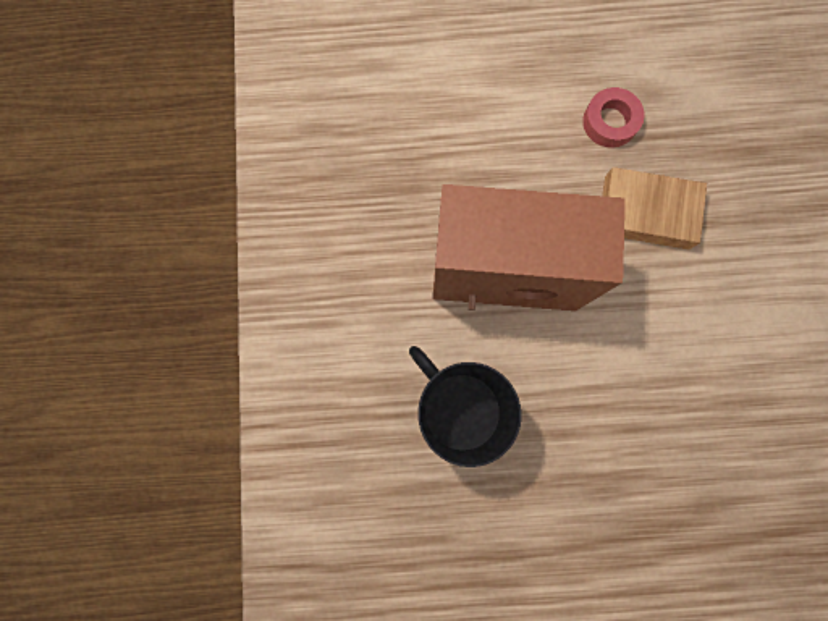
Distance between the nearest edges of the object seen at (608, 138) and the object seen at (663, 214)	33 mm
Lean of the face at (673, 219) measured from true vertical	90°
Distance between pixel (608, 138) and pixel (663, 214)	98 mm
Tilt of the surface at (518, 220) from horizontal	0°
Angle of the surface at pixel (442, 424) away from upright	90°
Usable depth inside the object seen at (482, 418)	89 mm
